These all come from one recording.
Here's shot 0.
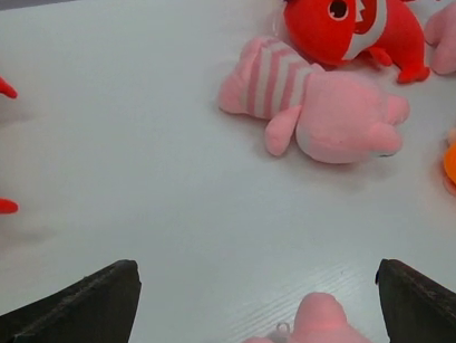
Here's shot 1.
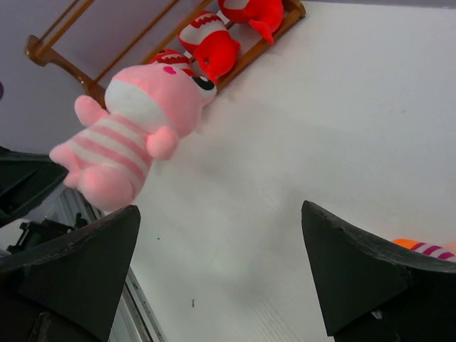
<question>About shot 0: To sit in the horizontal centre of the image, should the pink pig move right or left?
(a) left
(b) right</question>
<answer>a</answer>
